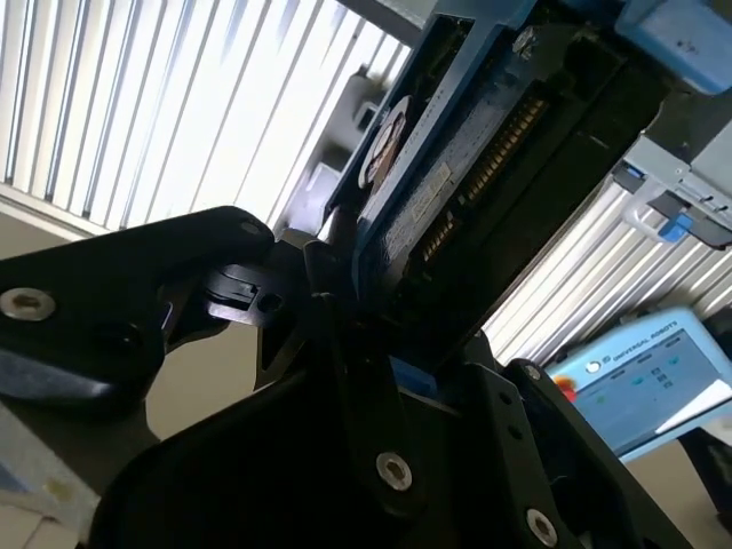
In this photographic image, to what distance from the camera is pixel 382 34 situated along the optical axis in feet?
1.332

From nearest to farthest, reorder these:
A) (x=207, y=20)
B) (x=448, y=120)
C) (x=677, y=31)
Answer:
(x=677, y=31) < (x=448, y=120) < (x=207, y=20)

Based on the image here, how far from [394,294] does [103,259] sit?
6.2cm

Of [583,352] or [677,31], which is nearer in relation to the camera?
[677,31]

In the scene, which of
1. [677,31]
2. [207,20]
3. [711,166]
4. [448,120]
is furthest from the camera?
[207,20]

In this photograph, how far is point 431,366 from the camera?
0.373 ft

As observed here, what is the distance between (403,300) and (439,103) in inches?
1.99

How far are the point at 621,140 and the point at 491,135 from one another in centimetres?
2.5

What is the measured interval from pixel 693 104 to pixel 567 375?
1.146 ft

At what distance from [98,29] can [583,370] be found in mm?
636

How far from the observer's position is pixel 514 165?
0.093 m

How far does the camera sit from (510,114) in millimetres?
92

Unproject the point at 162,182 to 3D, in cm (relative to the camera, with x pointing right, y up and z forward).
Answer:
(-22.0, 9.9, 49.4)

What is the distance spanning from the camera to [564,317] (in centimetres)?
55.6

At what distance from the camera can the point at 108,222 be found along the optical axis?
0.524 meters

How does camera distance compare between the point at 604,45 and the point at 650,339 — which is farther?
the point at 650,339

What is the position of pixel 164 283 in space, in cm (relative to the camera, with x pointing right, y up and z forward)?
(-3.7, -0.2, 8.5)

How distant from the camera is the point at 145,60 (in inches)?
16.87

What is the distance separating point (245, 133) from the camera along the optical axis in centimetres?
46.3

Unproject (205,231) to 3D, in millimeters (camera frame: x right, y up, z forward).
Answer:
(-35, 9, 101)

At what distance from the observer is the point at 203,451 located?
6.4cm

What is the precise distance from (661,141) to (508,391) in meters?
0.312
